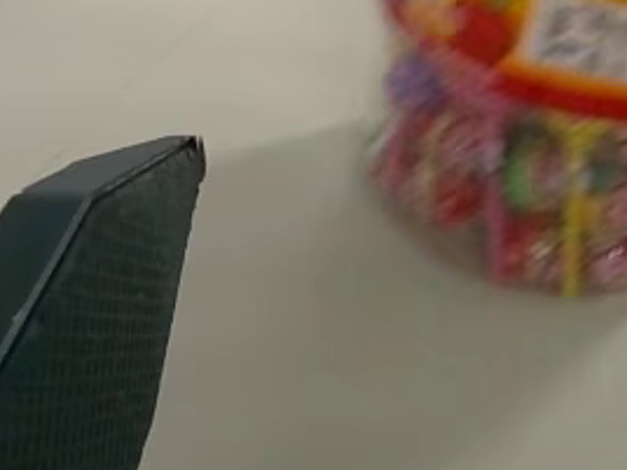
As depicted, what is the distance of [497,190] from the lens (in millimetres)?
248

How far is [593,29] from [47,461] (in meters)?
0.164

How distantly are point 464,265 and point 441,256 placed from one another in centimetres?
3.2

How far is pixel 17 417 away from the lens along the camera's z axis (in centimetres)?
6.6

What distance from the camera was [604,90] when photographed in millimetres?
209

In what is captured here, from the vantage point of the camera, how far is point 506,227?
0.841 ft

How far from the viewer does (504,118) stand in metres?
0.228

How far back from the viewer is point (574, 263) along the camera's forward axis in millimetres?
261

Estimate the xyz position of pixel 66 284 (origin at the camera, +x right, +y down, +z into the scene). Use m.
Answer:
(-0.018, 0.003, 0.071)

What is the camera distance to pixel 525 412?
0.272 metres

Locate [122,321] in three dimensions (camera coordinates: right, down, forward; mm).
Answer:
(-16, 7, 82)

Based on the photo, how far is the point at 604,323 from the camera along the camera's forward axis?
0.293 m

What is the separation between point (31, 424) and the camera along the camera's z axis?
68 millimetres

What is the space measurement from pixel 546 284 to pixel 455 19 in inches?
3.63

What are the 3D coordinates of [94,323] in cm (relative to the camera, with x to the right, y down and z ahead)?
(-1.7, 0.7, 7.6)
